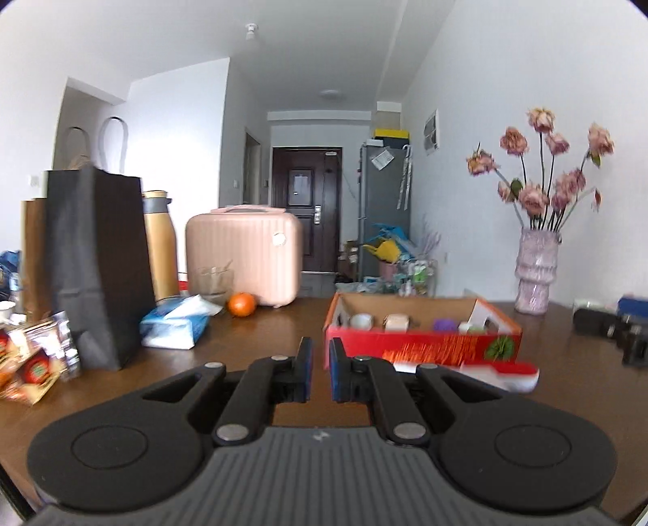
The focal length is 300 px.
Of the two, the point at (235, 162) and the black paper bag at (96, 263), which one is farther back? the point at (235, 162)
distance from camera to the red cardboard box at (421, 344)? ~42.9 centimeters
Quick one: depth of the yellow flask at (160, 242)? ~73.0 centimeters
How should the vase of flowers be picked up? Gently by the vase, kept upright.
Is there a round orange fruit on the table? Yes, an orange fruit is sitting on the table.
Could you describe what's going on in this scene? A black two-fingered gripper faces a brown table holding paper bags, a pink case, an open cardboard box, snacks and a vase of flowers. Behind the table, a room with white walls leads to a dark door, with a grey fridge-like cabinet beside it.
Given the tissue pack at (177, 323) and the pink case at (247, 254), return the one closer to the camera. the tissue pack
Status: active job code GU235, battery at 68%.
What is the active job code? The active job code is GU235.
